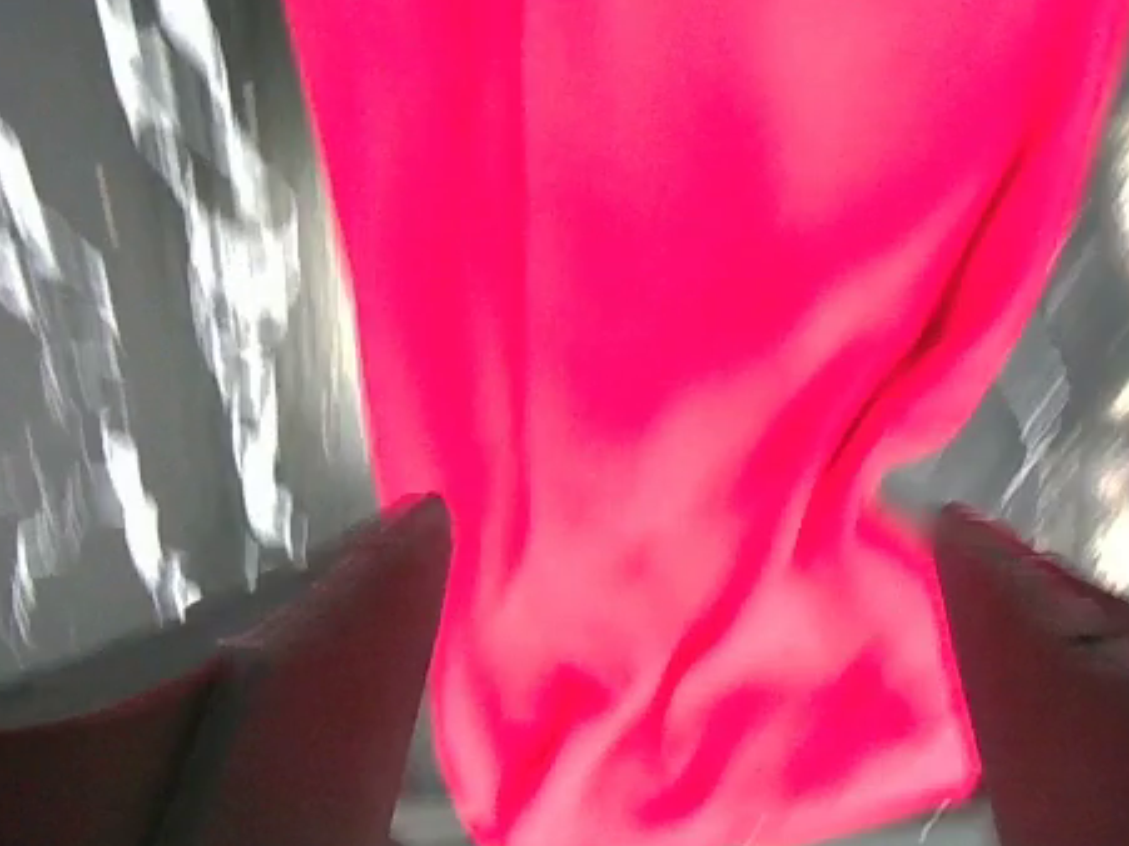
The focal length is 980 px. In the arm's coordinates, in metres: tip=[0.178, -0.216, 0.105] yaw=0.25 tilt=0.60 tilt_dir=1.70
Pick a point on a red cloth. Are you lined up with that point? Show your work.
Red cloth: at (709, 98)
Going straight down, the gripper lands at: (664, 371)
Offset right in the image ≈ 0.011 m
Offset up in the image ≈ 0.067 m
Image right, in the arm's axes = (cos(yaw), sin(yaw)) = (cos(0.25), sin(0.25)) = (0.969, 0.247)
Image up, in the arm's axes = (-sin(yaw), cos(yaw)) = (-0.247, 0.969)
Move = offset right * image right + offset up * image up = 0.011 * (0.969, 0.247) + 0.067 * (-0.247, 0.969) = (-0.006, 0.068) m
Goal = tip + move = (0.178, -0.216) + (-0.006, 0.068) = (0.172, -0.148) m
Length of the move = sqrt((-0.006)^2 + 0.068^2) = 0.068 m
Lined up (within 0.02 m)? 0.068 >= 0.02, so no
